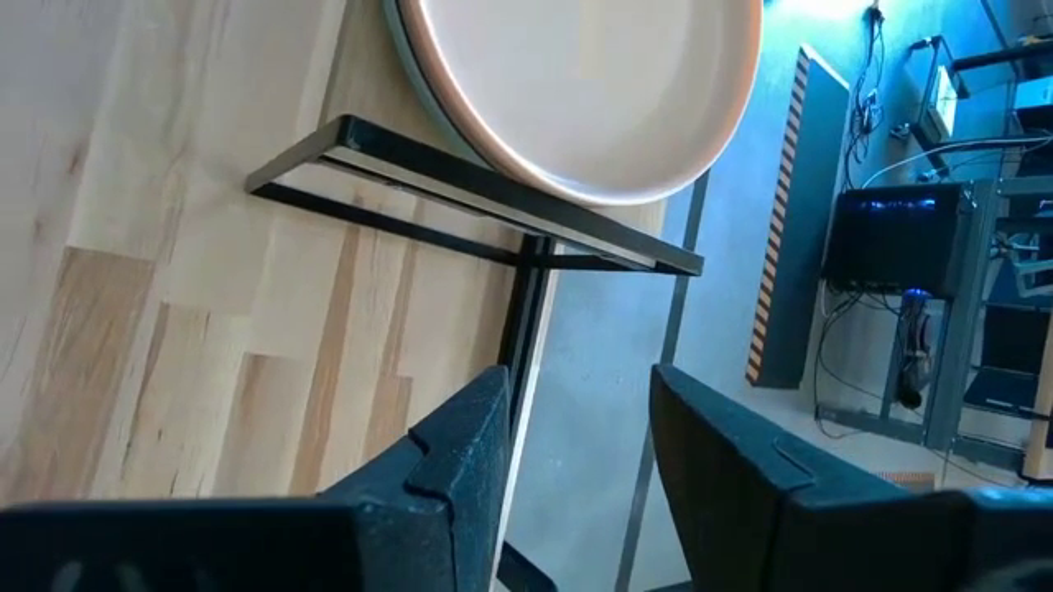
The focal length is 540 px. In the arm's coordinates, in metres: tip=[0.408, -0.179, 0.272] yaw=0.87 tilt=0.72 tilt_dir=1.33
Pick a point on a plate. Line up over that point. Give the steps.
Plate: at (586, 89)
Where the gripper would land: (276, 302)
Offset right in the picture ≈ 0.095 m
Offset up in the picture ≈ 0.103 m
Picture right, in the arm's axes = (cos(yaw), sin(yaw)) = (cos(0.87), sin(0.87)) = (0.645, 0.764)
Picture up, in the arm's axes = (-sin(yaw), cos(yaw)) = (-0.764, 0.645)
Move = offset right * picture right + offset up * picture up = 0.095 * (0.645, 0.764) + 0.103 * (-0.764, 0.645) = (-0.017, 0.139) m
Target = tip + move = (0.408, -0.179) + (-0.017, 0.139) = (0.391, -0.040) m
Distance to move = sqrt((-0.017)^2 + 0.139^2) = 0.140 m
Already lined up (within 0.02 m)? 0.140 >= 0.02, so no
